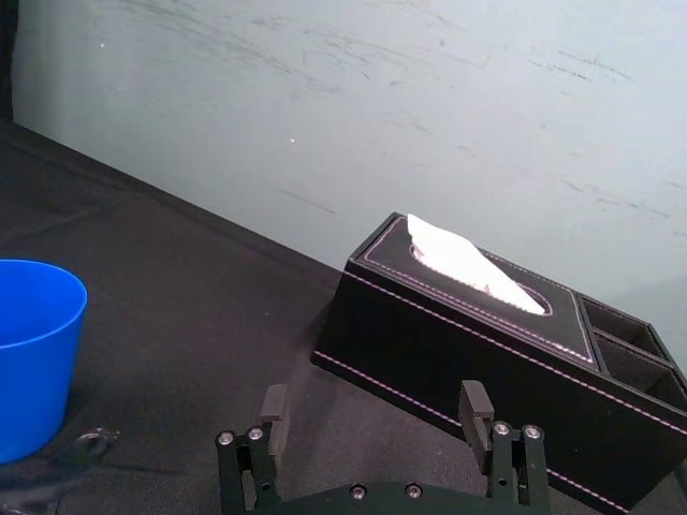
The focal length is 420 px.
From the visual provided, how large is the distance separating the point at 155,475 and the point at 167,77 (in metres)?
0.704

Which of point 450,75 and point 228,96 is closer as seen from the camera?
point 450,75

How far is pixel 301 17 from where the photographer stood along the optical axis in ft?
2.036

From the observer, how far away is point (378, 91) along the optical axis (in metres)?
0.620

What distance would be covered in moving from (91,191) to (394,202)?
0.413m

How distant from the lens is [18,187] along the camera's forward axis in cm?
40.3

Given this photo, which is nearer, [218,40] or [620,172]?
[620,172]

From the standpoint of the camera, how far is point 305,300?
39.0 cm

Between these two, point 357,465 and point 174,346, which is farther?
point 174,346

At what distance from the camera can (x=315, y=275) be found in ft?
1.425

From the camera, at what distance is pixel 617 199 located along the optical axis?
1.860ft

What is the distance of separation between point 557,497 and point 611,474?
39mm

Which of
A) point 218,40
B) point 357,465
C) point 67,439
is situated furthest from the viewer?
point 218,40

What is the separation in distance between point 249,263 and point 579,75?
47.4cm

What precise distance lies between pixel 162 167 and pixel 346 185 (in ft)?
1.216

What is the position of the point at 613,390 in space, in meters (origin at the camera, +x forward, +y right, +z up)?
(0.249, 0.158, -0.075)

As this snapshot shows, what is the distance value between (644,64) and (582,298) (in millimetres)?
357

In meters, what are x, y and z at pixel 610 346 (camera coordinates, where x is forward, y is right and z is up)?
(0.305, 0.191, -0.059)

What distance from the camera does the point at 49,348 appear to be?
172mm

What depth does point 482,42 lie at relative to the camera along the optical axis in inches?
21.85

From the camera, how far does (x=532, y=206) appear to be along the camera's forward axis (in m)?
0.605

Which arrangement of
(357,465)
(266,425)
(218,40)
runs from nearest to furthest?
(266,425)
(357,465)
(218,40)

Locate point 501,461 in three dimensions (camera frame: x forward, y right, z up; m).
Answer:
(0.142, 0.052, -0.067)
